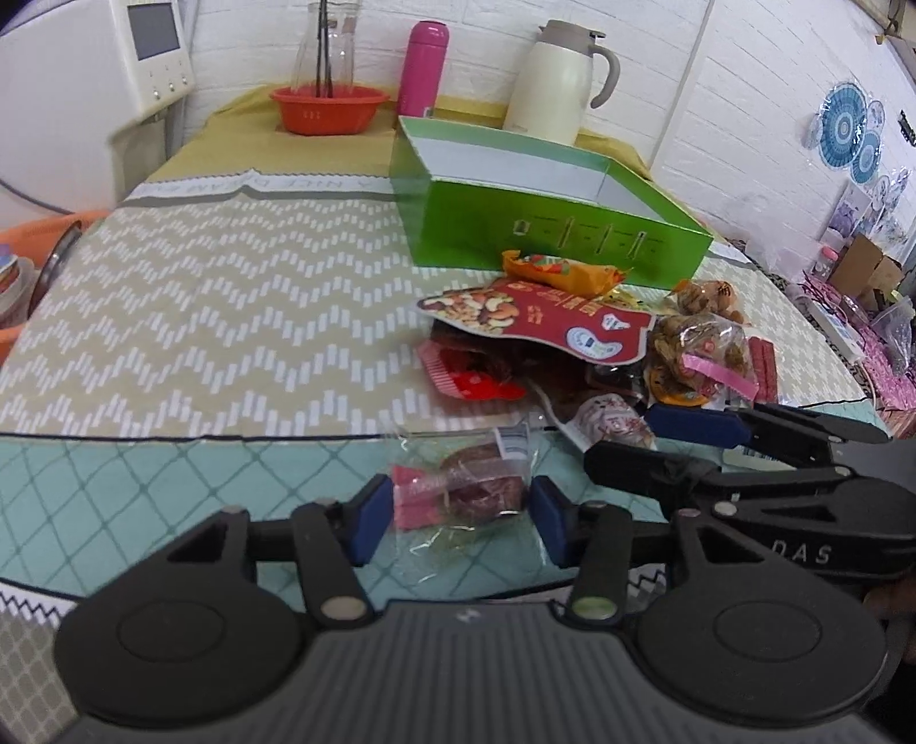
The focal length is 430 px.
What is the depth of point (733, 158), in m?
0.834
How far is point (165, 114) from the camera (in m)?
0.438
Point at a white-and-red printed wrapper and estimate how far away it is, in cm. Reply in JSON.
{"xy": [616, 420], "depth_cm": 20.0}
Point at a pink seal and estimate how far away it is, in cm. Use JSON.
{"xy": [727, 376], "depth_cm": 23.1}
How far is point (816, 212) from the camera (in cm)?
99.5
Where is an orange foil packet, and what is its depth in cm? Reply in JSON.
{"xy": [558, 268], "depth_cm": 28.1}
